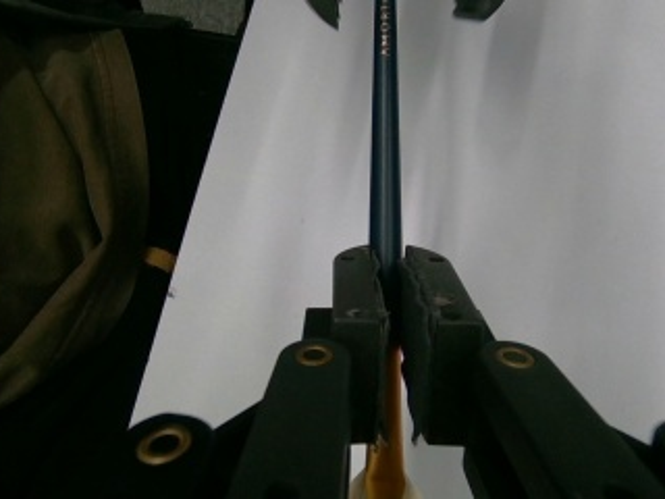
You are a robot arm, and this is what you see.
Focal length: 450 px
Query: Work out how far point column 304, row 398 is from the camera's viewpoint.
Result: 6.3 cm.
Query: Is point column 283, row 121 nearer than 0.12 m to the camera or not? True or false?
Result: False.
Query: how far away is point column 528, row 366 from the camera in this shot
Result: 6.7 cm.
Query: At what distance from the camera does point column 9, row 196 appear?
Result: 24.7 cm.
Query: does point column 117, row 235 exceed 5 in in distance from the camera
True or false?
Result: True.
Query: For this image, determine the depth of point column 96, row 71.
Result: 29.2 cm.
